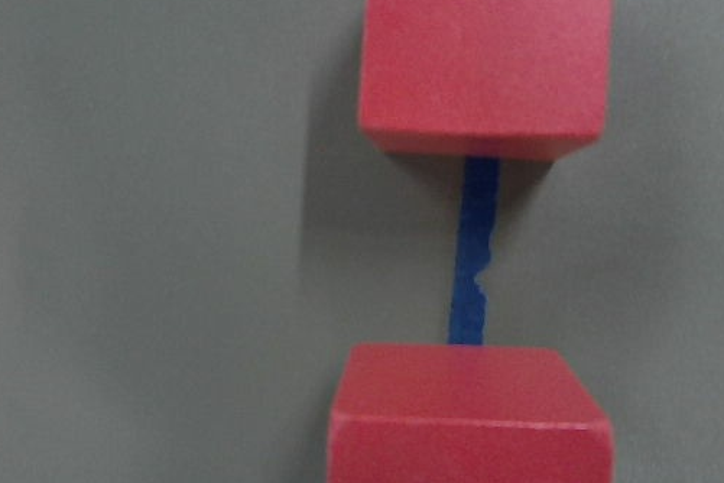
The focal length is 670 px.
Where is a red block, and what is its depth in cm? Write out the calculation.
Position in the image: (468, 451)
Opposite edges: (328, 450), (612, 450)
Span in pixels = 612 - 328 = 284 px
Actual span ~ 4.8 cm
Depth = focal length * actual span / span in pixels = 670 * 4.8 / 284 = 11.3 cm
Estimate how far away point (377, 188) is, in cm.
18.4
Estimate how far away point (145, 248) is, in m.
0.188
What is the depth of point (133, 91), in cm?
18.9
